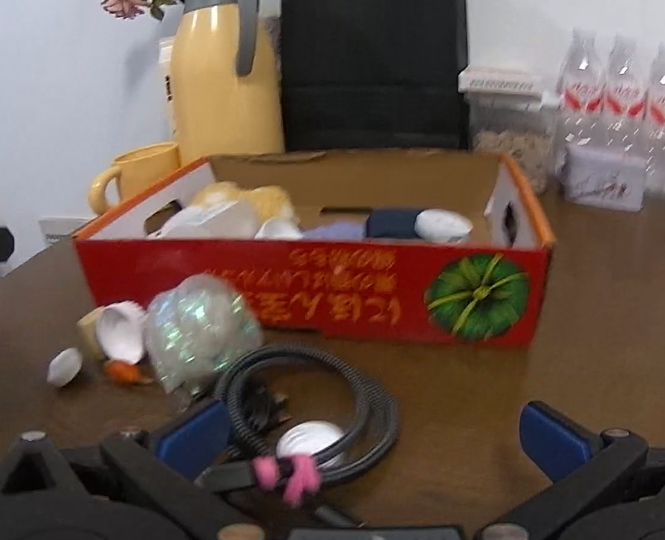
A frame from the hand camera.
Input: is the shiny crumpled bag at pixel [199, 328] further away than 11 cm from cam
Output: yes
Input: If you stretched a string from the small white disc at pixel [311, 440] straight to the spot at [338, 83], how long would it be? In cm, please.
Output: 50.6 cm
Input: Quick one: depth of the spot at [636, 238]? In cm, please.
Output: 39.2 cm
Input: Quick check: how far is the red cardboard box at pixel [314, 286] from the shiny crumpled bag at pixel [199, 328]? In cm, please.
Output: 7.3 cm
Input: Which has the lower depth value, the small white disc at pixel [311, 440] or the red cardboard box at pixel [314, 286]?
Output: the small white disc
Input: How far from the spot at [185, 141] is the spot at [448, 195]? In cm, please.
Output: 32.8 cm
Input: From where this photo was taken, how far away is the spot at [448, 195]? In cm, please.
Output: 44.6 cm
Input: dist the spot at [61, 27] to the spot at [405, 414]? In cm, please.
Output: 117.1 cm
